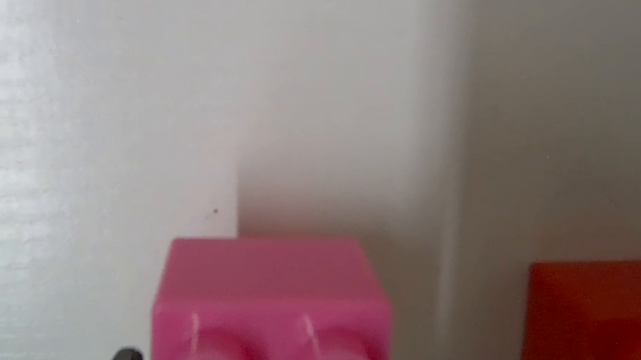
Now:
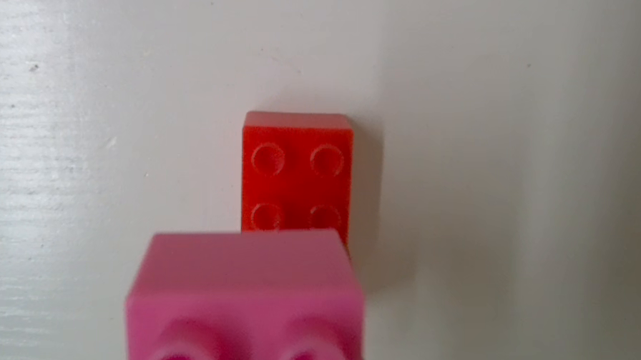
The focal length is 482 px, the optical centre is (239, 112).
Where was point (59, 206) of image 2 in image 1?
out of view
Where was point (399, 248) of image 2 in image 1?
out of view
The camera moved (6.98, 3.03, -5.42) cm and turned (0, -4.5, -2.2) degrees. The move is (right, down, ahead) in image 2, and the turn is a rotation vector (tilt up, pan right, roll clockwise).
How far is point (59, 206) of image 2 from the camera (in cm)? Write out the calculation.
Same point in image 1: out of view, so can't triangulate
Estimated depth ≈ 16.0 cm
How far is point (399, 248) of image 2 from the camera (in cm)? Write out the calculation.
Same point in image 1: out of view, so can't triangulate
Estimated depth ≈ 15.8 cm
